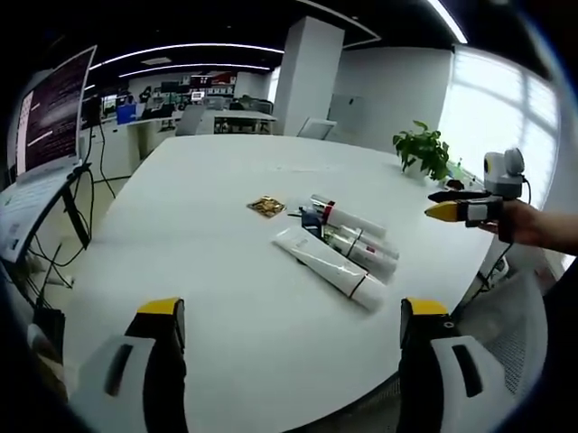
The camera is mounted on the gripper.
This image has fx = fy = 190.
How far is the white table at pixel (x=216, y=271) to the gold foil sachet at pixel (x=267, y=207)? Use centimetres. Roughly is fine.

19 cm

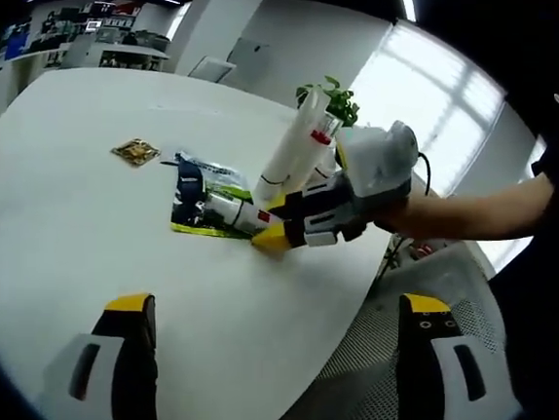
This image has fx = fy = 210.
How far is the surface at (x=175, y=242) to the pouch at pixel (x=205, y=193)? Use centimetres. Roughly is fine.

9 cm

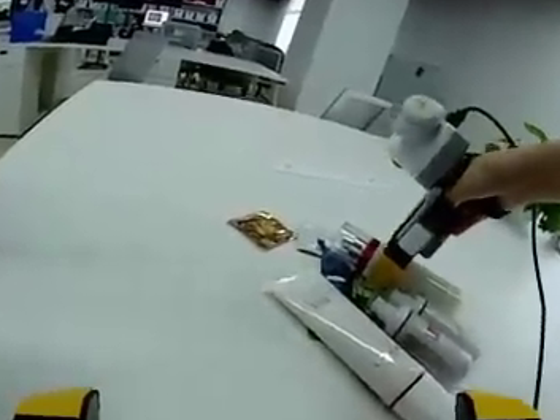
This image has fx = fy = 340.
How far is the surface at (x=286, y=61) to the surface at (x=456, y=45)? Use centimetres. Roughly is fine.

177 cm

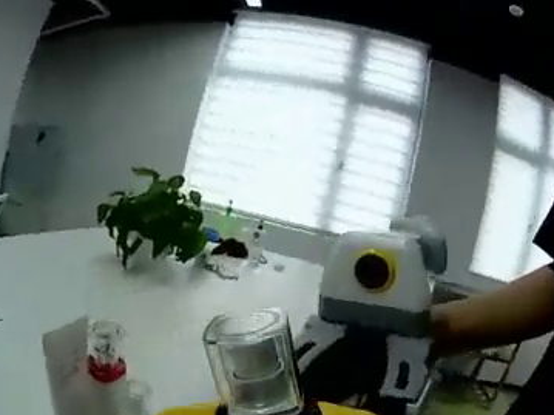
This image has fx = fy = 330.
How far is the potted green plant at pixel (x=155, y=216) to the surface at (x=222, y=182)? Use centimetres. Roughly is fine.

169 cm

